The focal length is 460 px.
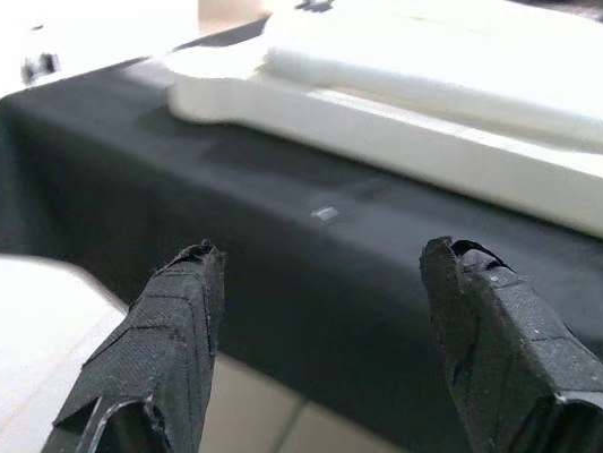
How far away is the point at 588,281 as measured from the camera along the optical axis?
237mm

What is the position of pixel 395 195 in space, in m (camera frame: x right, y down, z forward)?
(0.057, -0.019, 0.281)

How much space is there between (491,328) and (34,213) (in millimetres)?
359

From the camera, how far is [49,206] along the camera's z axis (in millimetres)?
337

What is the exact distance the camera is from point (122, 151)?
29.3cm

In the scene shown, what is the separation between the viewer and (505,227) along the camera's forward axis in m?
0.269

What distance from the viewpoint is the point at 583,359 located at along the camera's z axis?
0.215 ft

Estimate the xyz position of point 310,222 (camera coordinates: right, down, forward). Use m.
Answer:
(0.005, -0.002, 0.253)

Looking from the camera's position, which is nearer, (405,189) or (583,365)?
(583,365)

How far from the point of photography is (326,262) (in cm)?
23.9

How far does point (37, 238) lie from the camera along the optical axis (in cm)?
34.6

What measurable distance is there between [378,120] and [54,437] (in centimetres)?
25.5

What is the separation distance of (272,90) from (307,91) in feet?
0.075

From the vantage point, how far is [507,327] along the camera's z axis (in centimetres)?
7.1

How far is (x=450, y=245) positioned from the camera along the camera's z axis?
98 millimetres

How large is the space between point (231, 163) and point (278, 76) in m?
0.066

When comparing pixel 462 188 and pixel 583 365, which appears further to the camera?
pixel 462 188

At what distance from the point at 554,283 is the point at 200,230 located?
0.620 ft

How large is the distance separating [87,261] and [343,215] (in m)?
0.209

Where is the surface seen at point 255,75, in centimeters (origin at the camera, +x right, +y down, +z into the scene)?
(-3.1, -10.1, 30.2)
